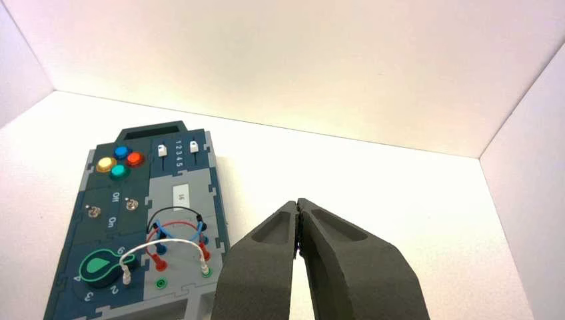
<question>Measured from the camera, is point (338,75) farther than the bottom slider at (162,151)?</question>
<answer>Yes.</answer>
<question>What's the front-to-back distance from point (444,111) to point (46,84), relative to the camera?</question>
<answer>8.1 inches.</answer>
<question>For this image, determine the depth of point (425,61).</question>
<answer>20.7 inches.</answer>
